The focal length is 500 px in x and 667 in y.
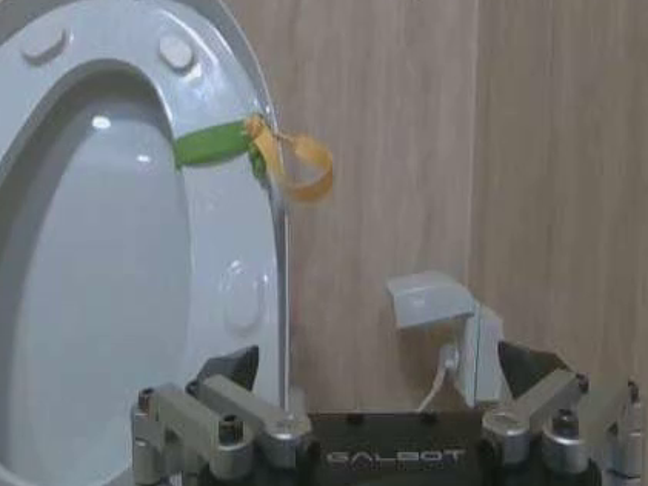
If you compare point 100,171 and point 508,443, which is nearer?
point 508,443

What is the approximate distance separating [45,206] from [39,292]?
0.065 m

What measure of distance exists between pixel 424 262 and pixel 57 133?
0.537m

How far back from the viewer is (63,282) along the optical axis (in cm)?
51.8

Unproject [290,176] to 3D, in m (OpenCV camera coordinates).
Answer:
(-0.032, -0.050, 0.490)

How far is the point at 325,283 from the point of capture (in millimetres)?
806

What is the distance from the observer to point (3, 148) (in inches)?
19.29

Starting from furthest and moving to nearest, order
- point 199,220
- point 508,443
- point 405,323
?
point 405,323
point 199,220
point 508,443

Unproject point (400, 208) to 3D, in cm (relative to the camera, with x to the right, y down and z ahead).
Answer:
(12.9, -4.5, 81.2)

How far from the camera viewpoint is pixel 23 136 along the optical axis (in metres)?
0.501

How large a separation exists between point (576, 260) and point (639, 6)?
0.194 m

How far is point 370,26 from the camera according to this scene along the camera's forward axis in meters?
0.805

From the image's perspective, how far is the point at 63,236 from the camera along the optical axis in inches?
20.62

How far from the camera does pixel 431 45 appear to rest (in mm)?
811

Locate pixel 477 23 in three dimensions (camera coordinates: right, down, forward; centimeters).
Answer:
(26.3, -28.1, 81.3)

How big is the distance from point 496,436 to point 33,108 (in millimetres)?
517

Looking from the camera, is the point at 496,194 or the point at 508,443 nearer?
the point at 508,443

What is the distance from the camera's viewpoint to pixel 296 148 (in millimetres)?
485

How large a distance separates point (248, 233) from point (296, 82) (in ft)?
1.261

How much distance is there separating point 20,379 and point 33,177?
0.147 m

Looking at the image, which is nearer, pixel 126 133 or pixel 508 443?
pixel 508 443

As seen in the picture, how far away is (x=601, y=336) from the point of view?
0.455 meters

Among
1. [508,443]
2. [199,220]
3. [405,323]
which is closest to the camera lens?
[508,443]
